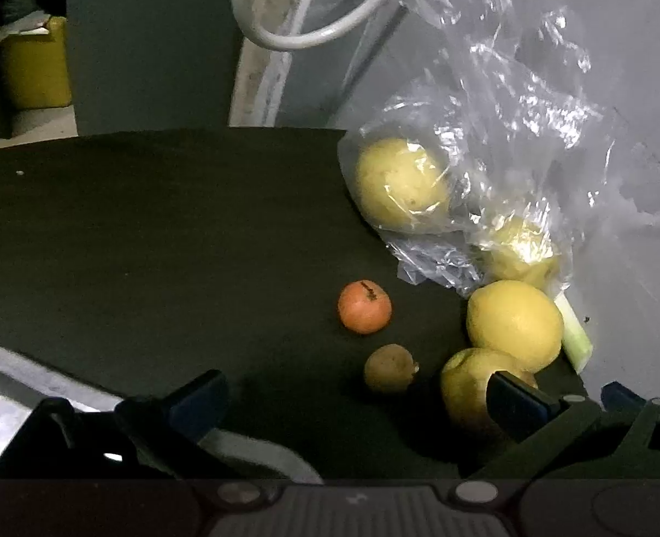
[request] Which of the spot at (575, 387) or the small orange-red round fruit at (365, 307) is the shorter distance from the camera?
[reply] The small orange-red round fruit at (365, 307), I think.
[request] What distance separates the spot at (238, 511) from the camera?
[reply] It's 2.0 inches away.
[request] Where along the depth axis is the smaller brown kiwi-like fruit at (390, 367), counting from the camera?
[reply] I'd estimate 7.8 inches.
[request] Does the spot at (272, 228) lie beyond 15 inches of the camera?
[reply] nope
[request] So how far away from us is the spot at (384, 80) in this picture?
[reply] Close to 18.9 inches.
[request] What is the distance between the spot at (575, 387) and the smaller brown kiwi-like fruit at (390, 367), measured point to point?
[reply] approx 6.6 inches
[request] Camera distance of the spot at (422, 379)?
[reply] It's about 8.8 inches away.
[request] Between the spot at (384, 80) and the small orange-red round fruit at (365, 307), how far is it?
[reply] Straight line: 14.9 inches.
